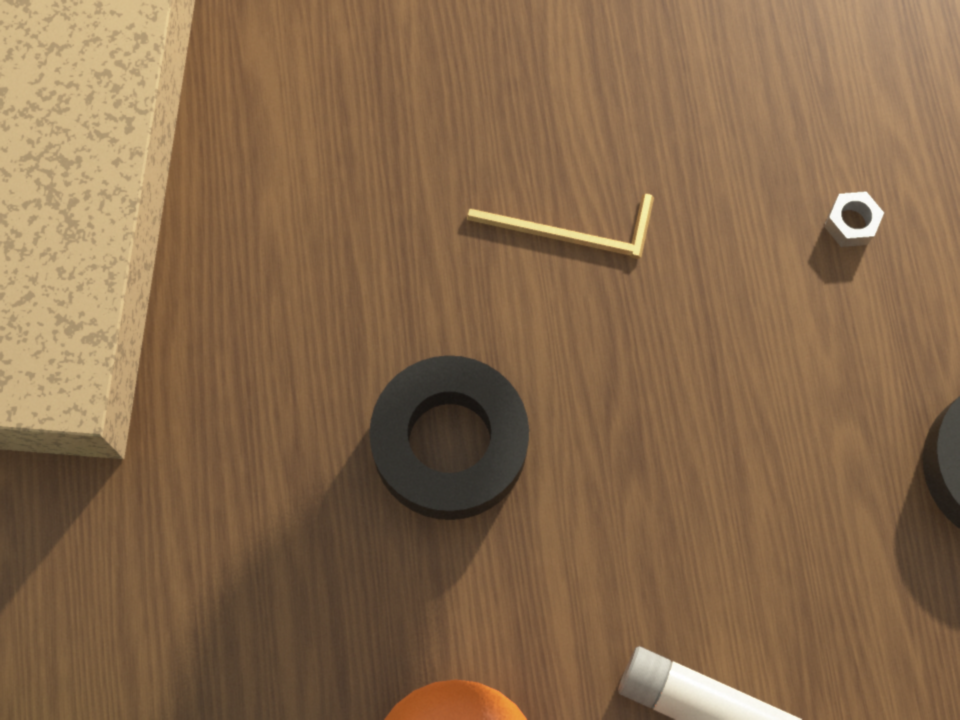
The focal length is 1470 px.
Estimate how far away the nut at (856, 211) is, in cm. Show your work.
Actual size ≈ 2.4 cm
Opposite edges: (842, 246), (865, 192)
Size in the image = sqrt((865 - 842)^2 + (246 - 192)^2) = 59 px
Distance from the camera = focal length * actual size / size in the image = 1470 * 2.4 / 59 = 59.8 cm
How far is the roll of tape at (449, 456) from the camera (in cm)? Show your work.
Actual size ≈ 6.3 cm
Opposite edges: (449, 355), (449, 519)
Size in the image = 519 - 355 = 164 px
Distance from the camera = focal length * actual size / size in the image = 1470 * 6.3 / 164 = 56.5 cm
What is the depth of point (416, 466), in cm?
55.5
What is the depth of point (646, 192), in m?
0.609
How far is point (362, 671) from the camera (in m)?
0.551
